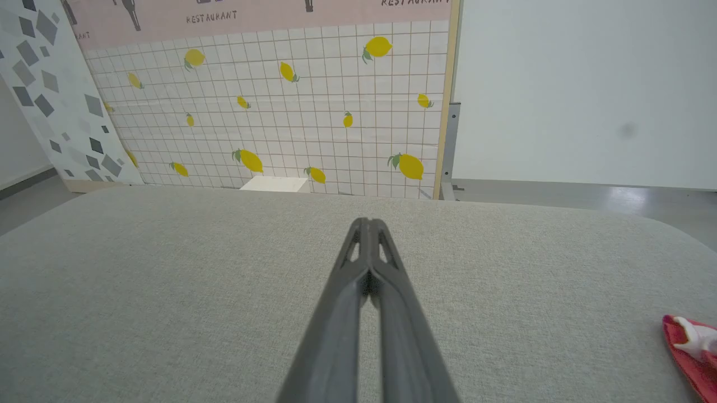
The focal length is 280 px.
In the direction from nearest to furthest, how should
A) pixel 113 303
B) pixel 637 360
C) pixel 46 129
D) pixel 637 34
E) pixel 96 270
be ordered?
pixel 637 360
pixel 113 303
pixel 96 270
pixel 637 34
pixel 46 129

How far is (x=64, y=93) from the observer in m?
1.046

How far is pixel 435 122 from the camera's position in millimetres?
822

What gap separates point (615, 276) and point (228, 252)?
416 millimetres

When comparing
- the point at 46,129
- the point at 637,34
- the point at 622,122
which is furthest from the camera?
the point at 46,129

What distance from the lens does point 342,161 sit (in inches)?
37.58

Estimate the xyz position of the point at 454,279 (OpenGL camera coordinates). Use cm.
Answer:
(9.5, -7.8, -27.2)

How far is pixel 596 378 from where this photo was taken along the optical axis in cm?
18.8

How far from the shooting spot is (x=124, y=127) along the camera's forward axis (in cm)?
107.7

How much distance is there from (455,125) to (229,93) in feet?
2.544

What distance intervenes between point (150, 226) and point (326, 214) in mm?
251

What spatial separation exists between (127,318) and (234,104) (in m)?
0.831

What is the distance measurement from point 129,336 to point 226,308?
3.25 inches

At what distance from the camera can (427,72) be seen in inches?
29.99

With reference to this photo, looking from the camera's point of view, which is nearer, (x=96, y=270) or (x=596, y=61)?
(x=96, y=270)

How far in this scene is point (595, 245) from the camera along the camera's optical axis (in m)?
0.312

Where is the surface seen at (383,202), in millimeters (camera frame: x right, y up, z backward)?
(40, -4, -423)

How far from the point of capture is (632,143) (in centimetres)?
89.6

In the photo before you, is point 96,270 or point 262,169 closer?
point 96,270

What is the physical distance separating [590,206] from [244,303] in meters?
1.235

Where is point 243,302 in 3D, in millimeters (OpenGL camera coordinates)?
(-108, -97, -261)

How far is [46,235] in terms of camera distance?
397 mm

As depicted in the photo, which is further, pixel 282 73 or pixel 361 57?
pixel 282 73
